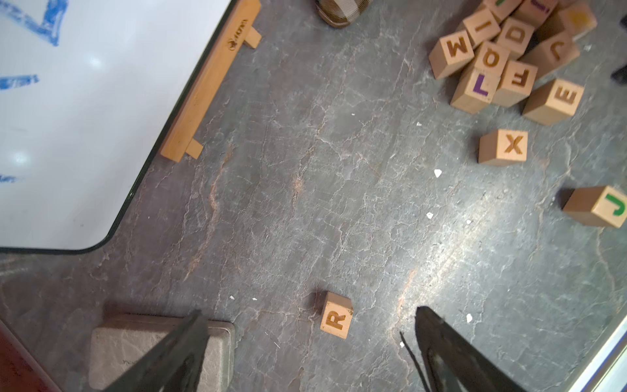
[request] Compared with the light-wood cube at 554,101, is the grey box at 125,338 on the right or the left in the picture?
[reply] left
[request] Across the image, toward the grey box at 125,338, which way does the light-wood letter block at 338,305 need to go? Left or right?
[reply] left
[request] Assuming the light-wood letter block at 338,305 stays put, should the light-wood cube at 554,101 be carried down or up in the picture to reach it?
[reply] down
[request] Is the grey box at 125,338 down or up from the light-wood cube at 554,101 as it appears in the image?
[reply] down
